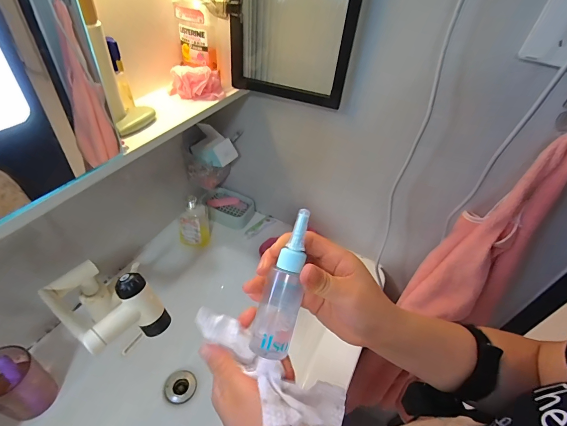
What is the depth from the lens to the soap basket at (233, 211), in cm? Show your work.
Opposite edges: (204, 198), (253, 216)
True span across the line of sight ≈ 13.1 cm
Apparent span = √((253 - 204)² + (216 - 198)²) = 52 px
Focal length ≈ 310 px
Distance from the camera = focal length × true span / apparent span = 310 × 13.1 / 52 = 78.1 cm
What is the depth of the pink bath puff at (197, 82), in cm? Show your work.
Opposite edges: (170, 90), (224, 92)
True span across the line of sight ≈ 9.0 cm
Apparent span = √((224 - 170)² + (92 - 90)²) = 54 px
Distance from the camera = focal length × true span / apparent span = 310 × 9.0 / 54 = 51.7 cm
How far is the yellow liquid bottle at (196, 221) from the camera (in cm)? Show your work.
Opposite edges: (194, 196), (194, 246)
True span across the line of sight ≈ 11.3 cm
Apparent span = 246 - 196 = 50 px
Distance from the camera = focal length × true span / apparent span = 310 × 11.3 / 50 = 70.1 cm
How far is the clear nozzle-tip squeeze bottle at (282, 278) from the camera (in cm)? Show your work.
Opposite edges: (304, 209), (264, 358)
True span across the line of sight ≈ 13.3 cm
Apparent span = √((304 - 264)² + (358 - 209)²) = 154 px
Distance from the camera = focal length × true span / apparent span = 310 × 13.3 / 154 = 26.8 cm
